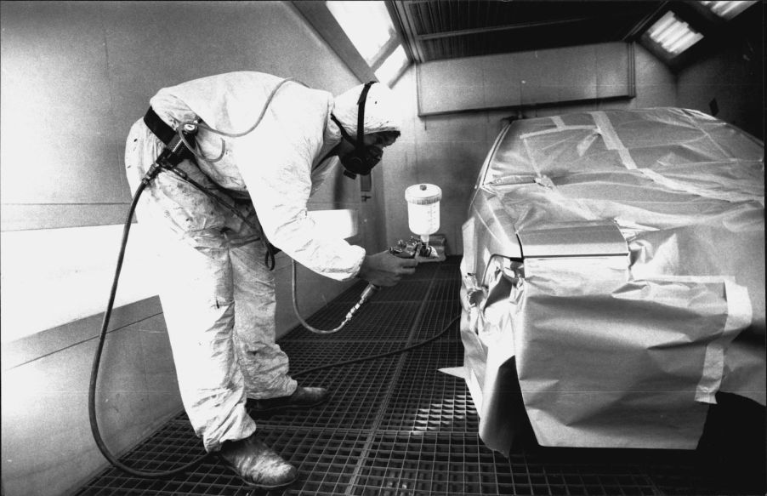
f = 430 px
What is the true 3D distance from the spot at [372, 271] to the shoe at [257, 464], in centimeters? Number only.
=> 74.6
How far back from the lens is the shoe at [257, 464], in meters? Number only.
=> 1.444
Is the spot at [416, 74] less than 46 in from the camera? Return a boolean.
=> False
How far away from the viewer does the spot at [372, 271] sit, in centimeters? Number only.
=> 152.7
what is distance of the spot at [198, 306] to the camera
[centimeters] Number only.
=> 148.9
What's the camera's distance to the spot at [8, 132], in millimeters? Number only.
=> 1244
